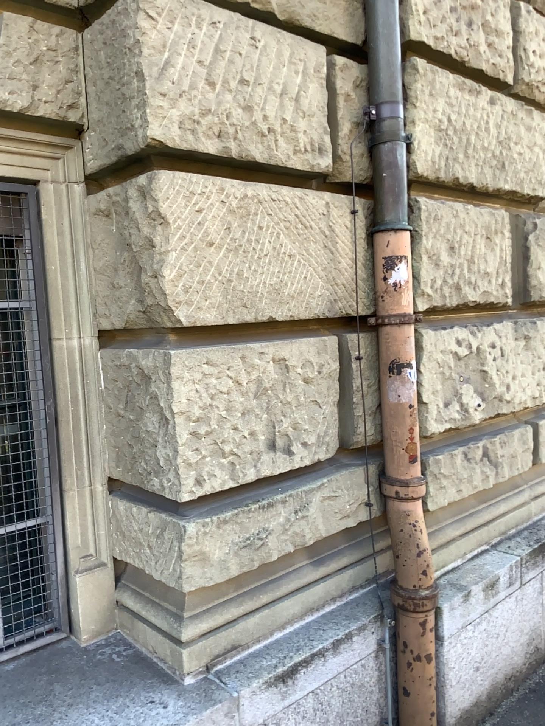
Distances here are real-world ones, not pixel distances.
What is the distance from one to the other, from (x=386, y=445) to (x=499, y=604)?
0.88 m

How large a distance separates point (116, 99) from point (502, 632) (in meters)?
2.51

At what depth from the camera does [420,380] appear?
230 centimetres

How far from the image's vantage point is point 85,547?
2.04 metres

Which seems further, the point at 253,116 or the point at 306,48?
the point at 306,48

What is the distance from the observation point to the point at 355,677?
6.84 feet

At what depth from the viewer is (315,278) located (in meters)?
2.09

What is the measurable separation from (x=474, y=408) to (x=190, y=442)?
137cm

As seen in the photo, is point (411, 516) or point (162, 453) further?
point (411, 516)

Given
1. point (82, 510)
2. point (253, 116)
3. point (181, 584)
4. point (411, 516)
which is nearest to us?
point (181, 584)

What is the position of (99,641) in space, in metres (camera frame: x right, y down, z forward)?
(-0.58, 0.96, 2.01)

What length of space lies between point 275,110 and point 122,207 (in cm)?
59

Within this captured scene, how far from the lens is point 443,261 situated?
7.81ft

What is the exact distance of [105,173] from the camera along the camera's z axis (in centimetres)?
189

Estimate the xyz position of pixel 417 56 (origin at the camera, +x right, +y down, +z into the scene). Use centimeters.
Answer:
(56, -114, 228)

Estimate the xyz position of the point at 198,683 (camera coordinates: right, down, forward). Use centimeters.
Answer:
(-21, 97, 177)

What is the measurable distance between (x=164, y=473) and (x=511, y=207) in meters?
2.05

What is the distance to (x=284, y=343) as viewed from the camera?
200 cm

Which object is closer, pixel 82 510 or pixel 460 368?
pixel 82 510

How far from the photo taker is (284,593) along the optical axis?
81.1 inches

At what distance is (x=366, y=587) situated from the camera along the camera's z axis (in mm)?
2270

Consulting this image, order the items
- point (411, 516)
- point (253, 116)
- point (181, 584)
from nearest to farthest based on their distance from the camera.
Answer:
point (181, 584), point (253, 116), point (411, 516)

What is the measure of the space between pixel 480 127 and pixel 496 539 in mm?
1790
